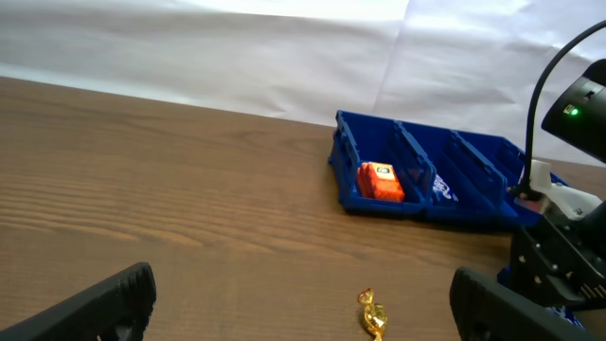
(1) is pixel <209, 156> closer than 100 cm to the camera
Answer yes or no.
Solution: Yes
(2) is pixel <505, 283> closer than 73 cm to the camera
Answer yes or no.
Solution: Yes
(3) is pixel <102, 267> closer than 45 cm to the camera
Answer yes or no.
Solution: Yes
(4) is pixel <80, 264> closer than 50 cm to the camera
Answer yes or no.
Solution: Yes
(5) is pixel <515, 302> closer than 3 cm to the camera
Answer yes or no.
Solution: No
(6) is pixel <48, 59> closer than 30 cm to the camera
Answer yes or no.
Solution: No
